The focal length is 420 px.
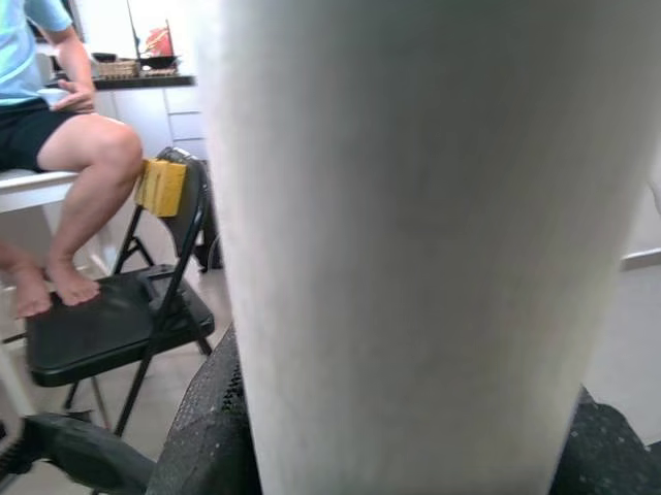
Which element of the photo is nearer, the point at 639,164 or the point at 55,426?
the point at 639,164

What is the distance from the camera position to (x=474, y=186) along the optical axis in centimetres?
4.6

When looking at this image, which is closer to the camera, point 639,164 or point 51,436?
point 639,164

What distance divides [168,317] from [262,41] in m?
1.00

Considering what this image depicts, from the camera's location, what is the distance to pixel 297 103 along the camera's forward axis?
44 millimetres

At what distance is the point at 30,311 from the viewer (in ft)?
3.56

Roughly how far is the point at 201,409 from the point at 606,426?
0.06 meters

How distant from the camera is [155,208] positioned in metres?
1.03

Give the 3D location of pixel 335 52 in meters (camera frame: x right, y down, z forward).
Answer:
(0.000, -0.019, 0.041)

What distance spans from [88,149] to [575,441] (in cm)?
120.3

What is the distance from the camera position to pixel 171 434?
0.210ft

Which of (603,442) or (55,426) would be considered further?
(55,426)

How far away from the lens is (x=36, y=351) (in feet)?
3.06

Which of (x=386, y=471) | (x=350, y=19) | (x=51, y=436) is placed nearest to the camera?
(x=350, y=19)

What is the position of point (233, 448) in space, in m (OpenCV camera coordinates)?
(-0.015, 0.031, 0.064)

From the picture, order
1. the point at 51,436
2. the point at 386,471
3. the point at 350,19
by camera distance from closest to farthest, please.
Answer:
the point at 350,19
the point at 386,471
the point at 51,436

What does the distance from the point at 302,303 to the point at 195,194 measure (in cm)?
97.3

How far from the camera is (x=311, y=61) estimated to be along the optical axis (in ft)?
0.14

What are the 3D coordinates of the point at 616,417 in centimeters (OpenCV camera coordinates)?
(4.5, 2.8, 6.8)

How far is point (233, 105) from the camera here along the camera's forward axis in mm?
47

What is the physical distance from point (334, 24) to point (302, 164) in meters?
0.01

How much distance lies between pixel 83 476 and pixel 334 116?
0.27 m

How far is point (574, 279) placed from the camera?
5.3 centimetres
